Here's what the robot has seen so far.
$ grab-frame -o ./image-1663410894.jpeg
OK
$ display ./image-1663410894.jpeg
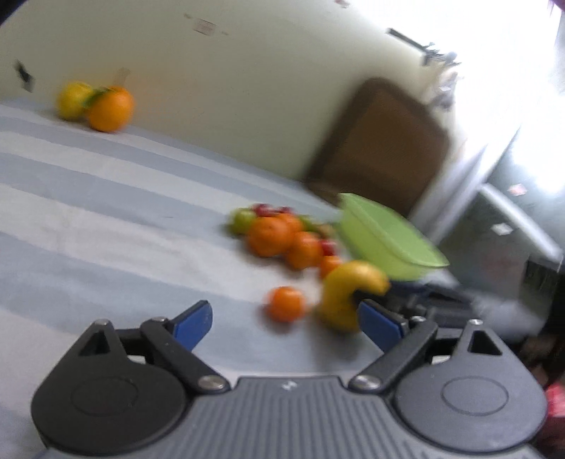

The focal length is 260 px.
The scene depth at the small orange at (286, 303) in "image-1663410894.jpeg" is 20 centimeters.
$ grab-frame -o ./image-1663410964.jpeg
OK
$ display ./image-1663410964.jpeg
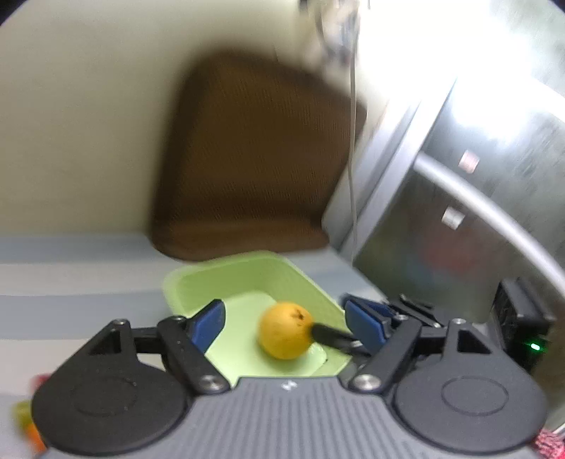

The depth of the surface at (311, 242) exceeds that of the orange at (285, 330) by 29 centimeters.
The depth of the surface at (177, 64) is 25 centimeters.
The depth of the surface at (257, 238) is 47 centimeters.
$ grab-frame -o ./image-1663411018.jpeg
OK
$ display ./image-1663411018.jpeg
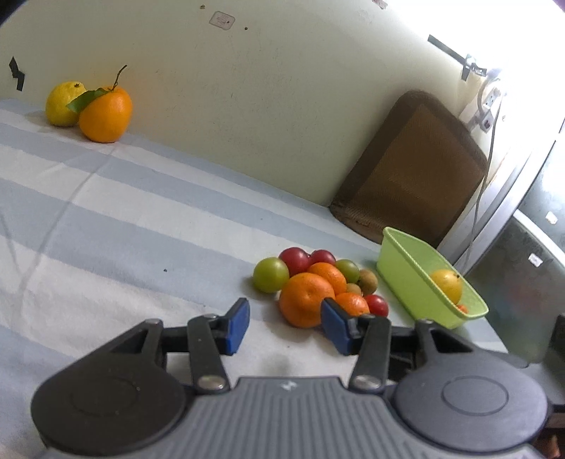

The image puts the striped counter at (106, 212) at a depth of 18 centimeters.
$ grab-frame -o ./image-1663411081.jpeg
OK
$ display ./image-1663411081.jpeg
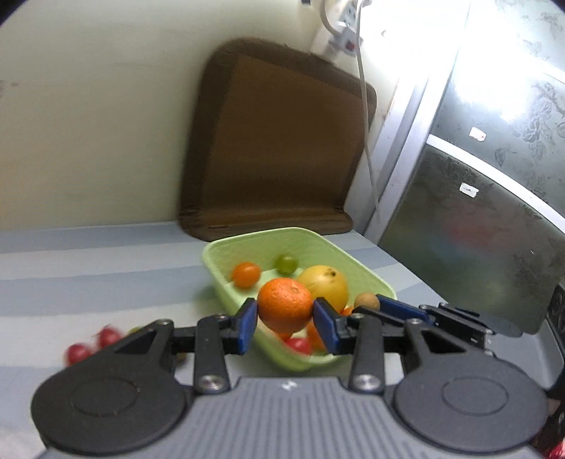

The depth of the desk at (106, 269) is 26 centimeters.
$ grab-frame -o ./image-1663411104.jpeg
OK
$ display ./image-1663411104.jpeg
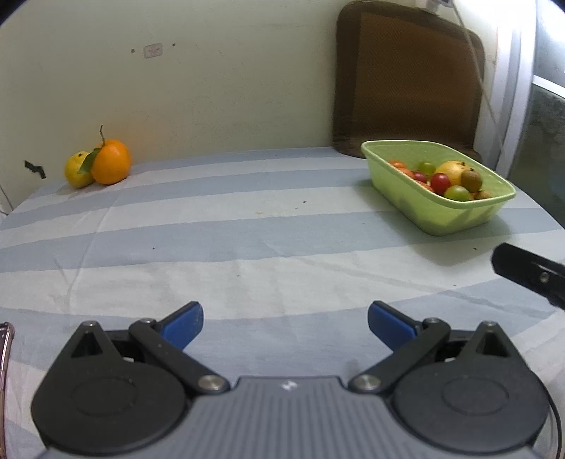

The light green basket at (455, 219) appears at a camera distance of 22 centimeters.
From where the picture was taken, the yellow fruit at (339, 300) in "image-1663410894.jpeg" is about 22 centimeters away.
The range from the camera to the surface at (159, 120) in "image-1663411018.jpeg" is 34 centimeters.
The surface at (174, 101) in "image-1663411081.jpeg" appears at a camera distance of 30 centimeters.
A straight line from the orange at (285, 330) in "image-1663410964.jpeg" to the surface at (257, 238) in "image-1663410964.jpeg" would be 24 centimeters long.
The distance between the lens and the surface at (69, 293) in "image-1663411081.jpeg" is 20 centimeters.
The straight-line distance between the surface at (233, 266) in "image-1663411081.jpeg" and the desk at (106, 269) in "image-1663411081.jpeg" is 16 centimeters.
